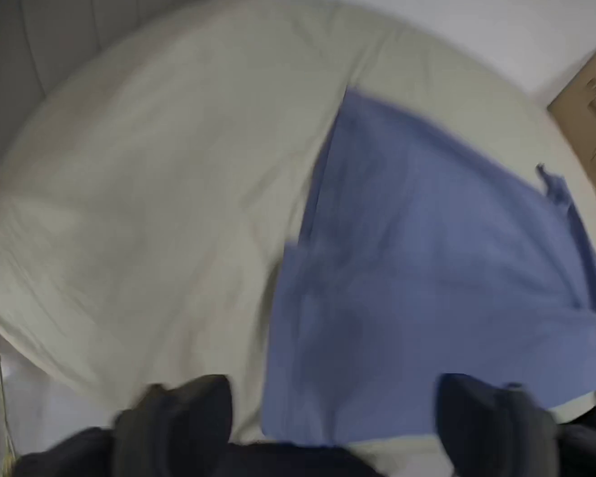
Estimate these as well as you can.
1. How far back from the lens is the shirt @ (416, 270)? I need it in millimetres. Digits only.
197
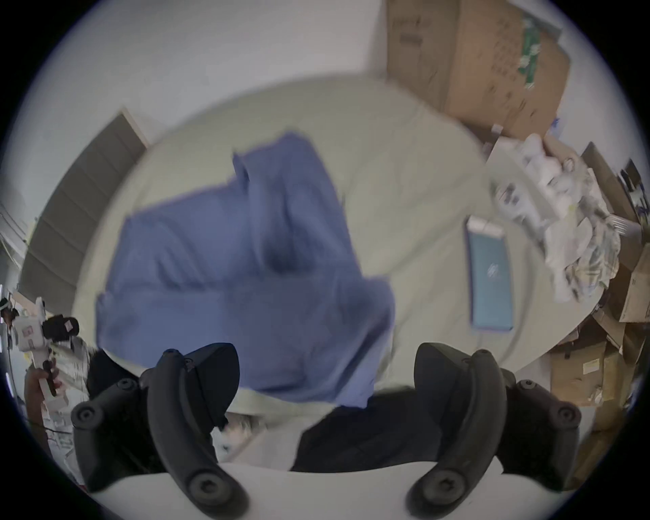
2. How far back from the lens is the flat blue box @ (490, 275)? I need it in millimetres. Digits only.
192
